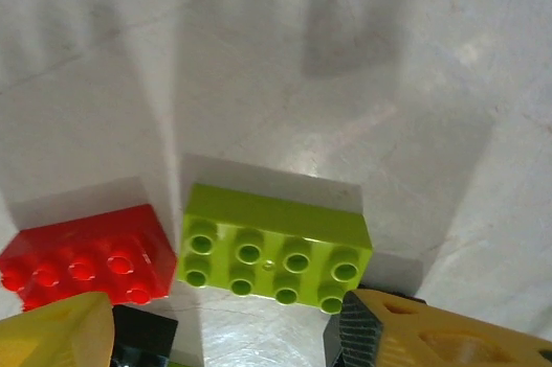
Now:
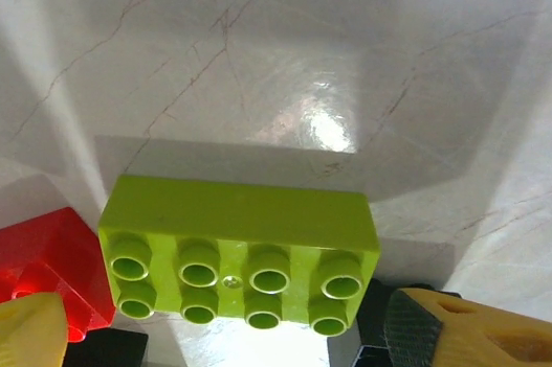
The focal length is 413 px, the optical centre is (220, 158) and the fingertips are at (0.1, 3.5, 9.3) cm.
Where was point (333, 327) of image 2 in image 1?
[335, 305]
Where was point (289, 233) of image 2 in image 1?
[312, 232]
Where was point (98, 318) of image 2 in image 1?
[160, 288]
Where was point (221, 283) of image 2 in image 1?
[260, 265]
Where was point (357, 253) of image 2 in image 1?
[357, 249]
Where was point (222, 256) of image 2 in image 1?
[265, 243]
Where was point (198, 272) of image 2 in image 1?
[249, 251]
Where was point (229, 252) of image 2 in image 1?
[271, 241]
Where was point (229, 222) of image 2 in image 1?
[271, 221]
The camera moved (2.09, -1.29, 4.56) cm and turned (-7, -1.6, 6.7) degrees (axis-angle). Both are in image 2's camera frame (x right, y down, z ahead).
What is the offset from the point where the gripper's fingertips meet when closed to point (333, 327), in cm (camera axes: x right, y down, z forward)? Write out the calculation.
In image 1: (335, 305)
Lens distortion: small
Corrected for the turn = (335, 305) rotated by (7, 1.6, -6.7) degrees = (357, 237)
Shift in y = 237 − 327 = -90 px
Pixels from centre = 237 − 158 = 79 px
Depth = (focal length × move down − pixels from centre × move ahead) ÷ shift = (413 × (-1.29) − 79 × 4.56) ÷ (-90) = (-532.77 − 360.24) ÷ (-90) = -893.01 ÷ (-90) = 9.9 cm
Right of the camera = (x − centre x) × depth ÷ focal length = (333 − 220) × 9.9 ÷ 413 = 2.7 cm
Down from the camera = (y − centre y) × depth ÷ focal length = (327 − 158) × 9.9 ÷ 413 = 4.1 cm
From the fingertips = (right, down, depth) − fingertips = (2.7, 4.1, 9.9) − (0.1, 3.5, 9.3) = (2.6, 0.6, 0.6) cm
Is that point where the fingertips would close? maybe
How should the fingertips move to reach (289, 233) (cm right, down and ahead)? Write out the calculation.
In image 1: (312, 232)
Lens distortion: small
Corrected for the turn = (312, 232) rotated by (7, 1.6, -6.7) degrees = (328, 169)
Shift in y = 169 − 233 = -64 px
Pixels from centre = 169 − 158 = 11 px
Depth = (focal length × move down − pixels from centre × move ahead) ÷ shift = (413 × (-1.29) − 11 × 4.56) ÷ (-64) = (-532.77 − 50.16) ÷ (-64) = -582.93 ÷ (-64) = 9.1 cm
Right of the camera = (x − centre x) × depth ÷ focal length = (289 − 220) × 9.1 ÷ 413 = 1.5 cm
Down from the camera = (y − centre y) × depth ÷ focal length = (233 − 158) × 9.1 ÷ 413 = 1.7 cm
From the fingertips = (right, down, depth) − fingertips = (1.5, 1.7, 9.1) − (0.1, 3.5, 9.3) = (1.4, -1.8, -0.2) cm
Is that point where the fingertips would close? maybe
